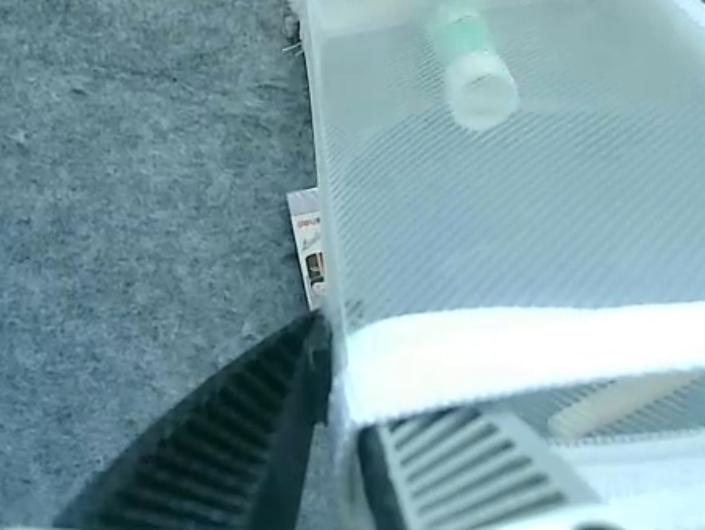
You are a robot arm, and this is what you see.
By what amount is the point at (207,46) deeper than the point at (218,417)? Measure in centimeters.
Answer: roughly 16.7 cm
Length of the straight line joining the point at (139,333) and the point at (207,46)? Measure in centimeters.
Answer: roughly 11.3 cm
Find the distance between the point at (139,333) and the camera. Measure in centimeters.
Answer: roughly 27.8 cm
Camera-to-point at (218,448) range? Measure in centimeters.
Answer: roughly 9.8 cm
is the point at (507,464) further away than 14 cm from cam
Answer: no
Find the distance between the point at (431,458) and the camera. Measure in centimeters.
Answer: roughly 9.5 cm
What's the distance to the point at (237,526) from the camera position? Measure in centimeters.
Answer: roughly 8.5 cm
